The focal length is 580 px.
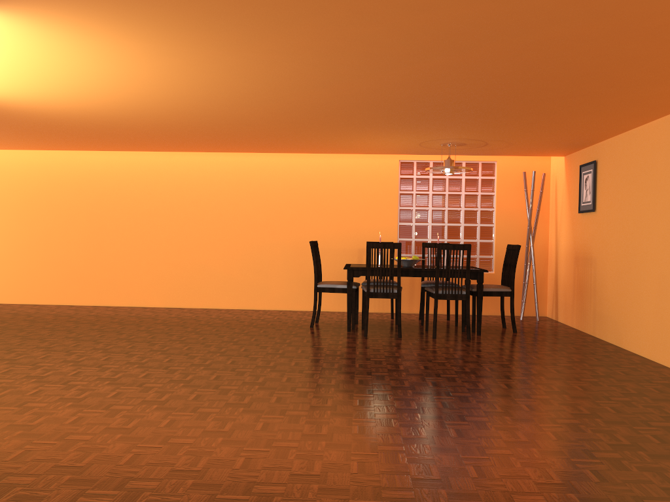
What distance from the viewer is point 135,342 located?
443cm

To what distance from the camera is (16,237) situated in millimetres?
6684

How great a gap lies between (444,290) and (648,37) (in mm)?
2749

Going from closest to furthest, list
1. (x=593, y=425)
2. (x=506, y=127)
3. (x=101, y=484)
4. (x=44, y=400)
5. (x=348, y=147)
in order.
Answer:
(x=101, y=484)
(x=593, y=425)
(x=44, y=400)
(x=506, y=127)
(x=348, y=147)

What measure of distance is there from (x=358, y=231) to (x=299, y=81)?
334 centimetres

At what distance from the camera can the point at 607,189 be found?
194 inches

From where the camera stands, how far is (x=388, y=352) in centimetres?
423

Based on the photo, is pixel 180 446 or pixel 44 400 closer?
pixel 180 446

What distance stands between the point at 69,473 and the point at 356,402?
139cm

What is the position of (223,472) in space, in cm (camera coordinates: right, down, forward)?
(-39, 78, 203)

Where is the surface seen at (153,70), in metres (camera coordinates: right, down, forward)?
(-0.98, -0.97, 3.13)

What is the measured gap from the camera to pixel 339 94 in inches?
141

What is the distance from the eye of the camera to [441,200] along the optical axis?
649cm

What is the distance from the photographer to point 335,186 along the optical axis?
651cm

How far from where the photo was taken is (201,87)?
3477 mm

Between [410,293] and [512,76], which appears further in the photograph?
[410,293]

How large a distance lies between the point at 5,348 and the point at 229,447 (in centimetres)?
269

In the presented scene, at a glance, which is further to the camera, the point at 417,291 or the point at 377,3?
the point at 417,291

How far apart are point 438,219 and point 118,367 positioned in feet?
13.0

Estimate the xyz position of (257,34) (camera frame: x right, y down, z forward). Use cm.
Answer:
(-34, -95, 254)

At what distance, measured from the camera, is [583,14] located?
7.39 ft

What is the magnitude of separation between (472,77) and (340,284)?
259 centimetres

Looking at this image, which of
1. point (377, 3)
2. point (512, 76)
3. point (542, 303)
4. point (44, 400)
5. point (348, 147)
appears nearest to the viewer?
point (377, 3)
